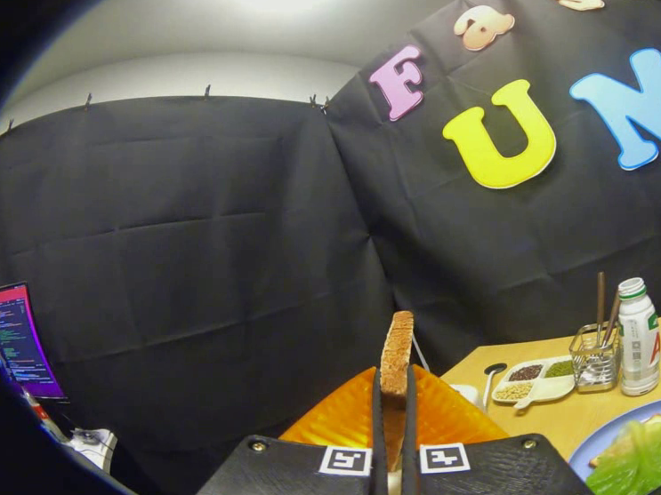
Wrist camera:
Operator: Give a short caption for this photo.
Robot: Gripper holding a slice of bread
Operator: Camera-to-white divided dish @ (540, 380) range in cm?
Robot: 36.4cm
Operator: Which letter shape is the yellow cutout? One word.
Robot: U
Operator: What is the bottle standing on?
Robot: It is standing on a light wooden table.
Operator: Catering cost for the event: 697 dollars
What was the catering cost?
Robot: The catering cost was 697 dollars.
